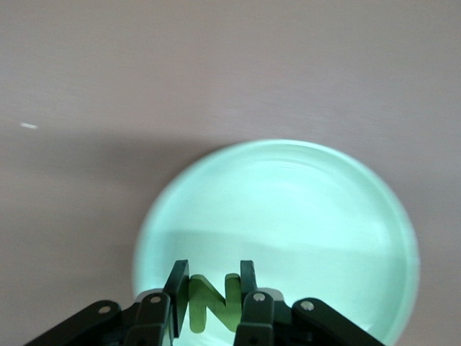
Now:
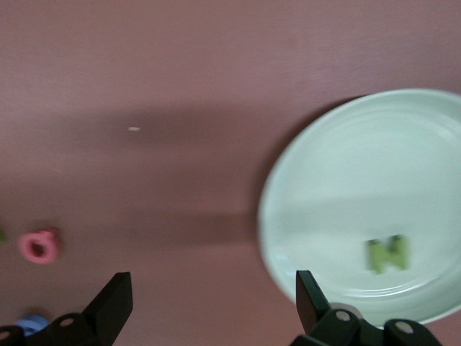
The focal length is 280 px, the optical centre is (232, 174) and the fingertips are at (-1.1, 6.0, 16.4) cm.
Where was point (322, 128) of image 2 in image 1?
[224, 162]
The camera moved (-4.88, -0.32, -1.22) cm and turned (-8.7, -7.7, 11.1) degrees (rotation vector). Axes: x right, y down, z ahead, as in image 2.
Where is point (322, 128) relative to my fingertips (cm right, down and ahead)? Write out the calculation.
Same point in image 1: (224, 162)
Lens distortion: small
With the camera's turn undone = (224, 162) rotated by (8.7, 7.7, -11.1) degrees = (255, 117)
Shift in x = 255 - 322 = -67 px
Pixels from centre = 255 - 232 = 23 px
Depth = (focal length * move right - pixels from centre * move ahead) / shift = (280 * (-4.88) - 23 * (-1.22)) / (-67) = (-1366.4 - (-28.06)) / (-67) = -1338.34 / (-67) = 20.0 cm
Right of the camera = (x - centre x) * depth / focal length = (322 - 232) * 20.0 / 280 = 6.4 cm
Down from the camera = (y - centre y) * depth / focal length = (128 - 174) * 20.0 / 280 = -3.3 cm
Offset = (right, down, depth) - fingertips = (6.4, -3.3, 20.0) - (-1.1, 6.0, 16.4) = (7.5, -9.3, 3.6) cm
Between the fingers? no
